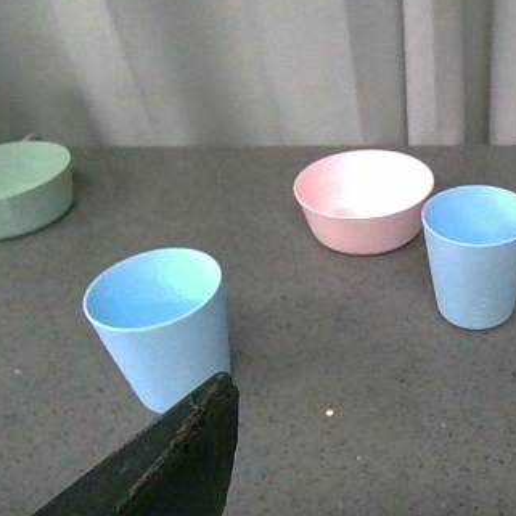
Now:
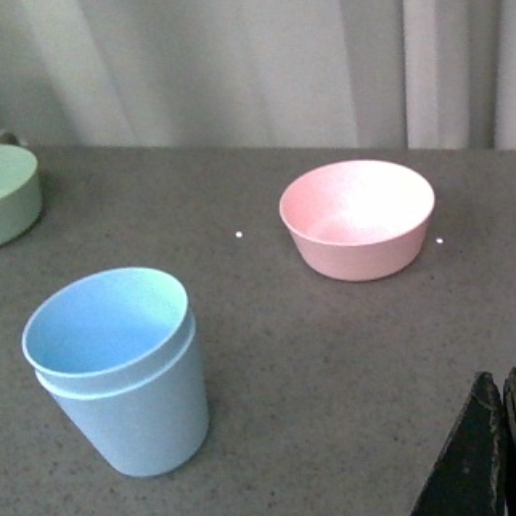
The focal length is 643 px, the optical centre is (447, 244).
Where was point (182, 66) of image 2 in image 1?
[200, 71]
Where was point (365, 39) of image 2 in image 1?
[369, 43]
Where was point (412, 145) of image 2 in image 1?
[412, 142]
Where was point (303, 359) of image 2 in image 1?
[316, 319]
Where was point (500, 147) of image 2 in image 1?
[494, 142]
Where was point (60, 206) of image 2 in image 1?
[89, 197]
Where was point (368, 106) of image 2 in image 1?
[372, 106]
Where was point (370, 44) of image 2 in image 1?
[373, 47]
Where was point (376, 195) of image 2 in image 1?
[381, 182]
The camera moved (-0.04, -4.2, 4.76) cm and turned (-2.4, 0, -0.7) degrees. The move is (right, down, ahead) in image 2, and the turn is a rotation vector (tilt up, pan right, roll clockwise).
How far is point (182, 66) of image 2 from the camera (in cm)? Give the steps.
Match in image 1: (200, 71)
Lens distortion: small
Corrected for the turn = (200, 71) rotated by (2.4, 0, 0.7) degrees = (199, 39)
Shift in y = 39 - 66 = -27 px
Pixels from centre = 39 - 244 = -205 px
Depth = (focal length * move down - pixels from centre * move ahead) / shift = (643 * (-4.2) - (-205) * 4.76) / (-27) = (-2700.6 - (-975.8)) / (-27) = -1724.8 / (-27) = 63.9 cm
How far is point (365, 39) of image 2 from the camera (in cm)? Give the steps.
Match in image 1: (369, 43)
Lens distortion: small
Corrected for the turn = (369, 43) rotated by (2.4, 0, 0.7) degrees = (371, 12)
Shift in y = 12 - 39 = -27 px
Pixels from centre = 12 - 244 = -232 px
Depth = (focal length * move down - pixels from centre * move ahead) / shift = (643 * (-4.2) - (-232) * 4.76) / (-27) = (-2700.6 - (-1104.32)) / (-27) = -1596.28 / (-27) = 59.1 cm
